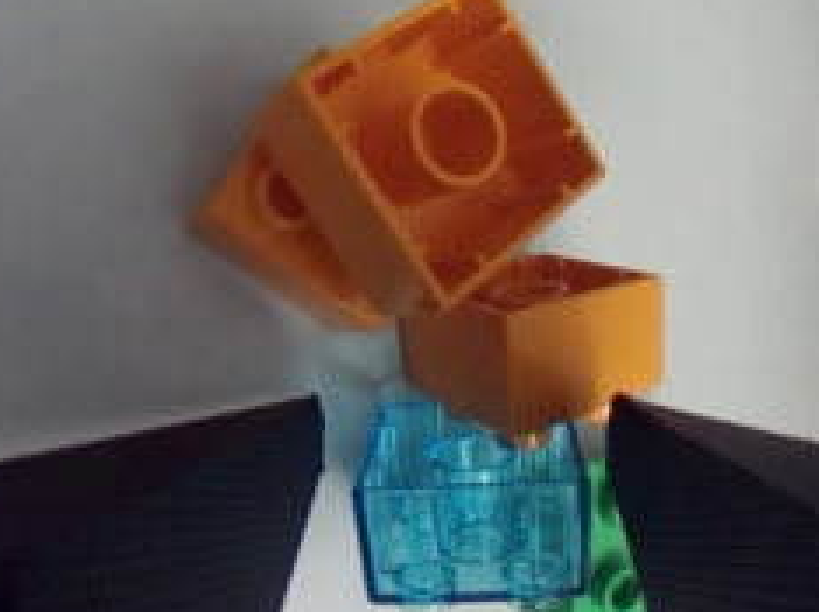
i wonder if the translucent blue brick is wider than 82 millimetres nope
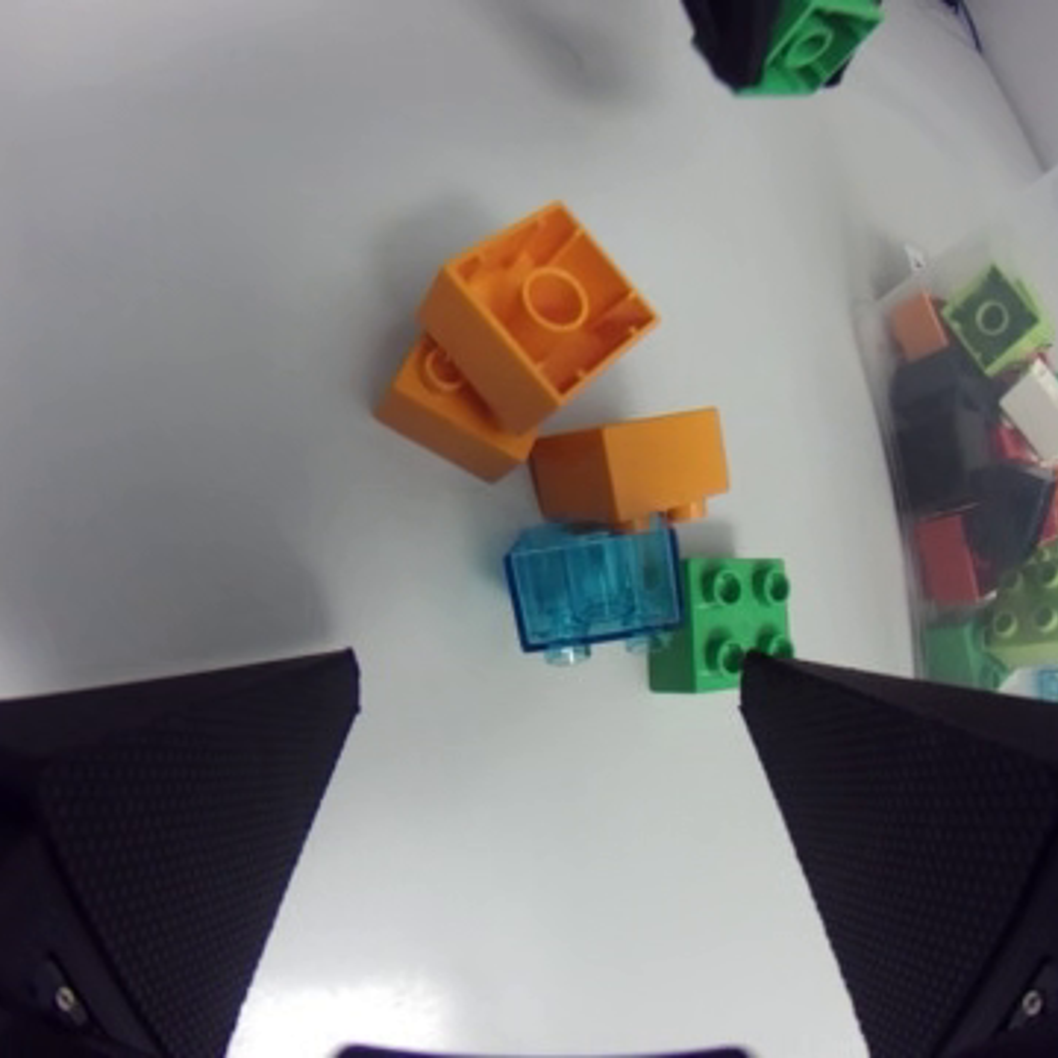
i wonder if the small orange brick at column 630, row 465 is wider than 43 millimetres nope
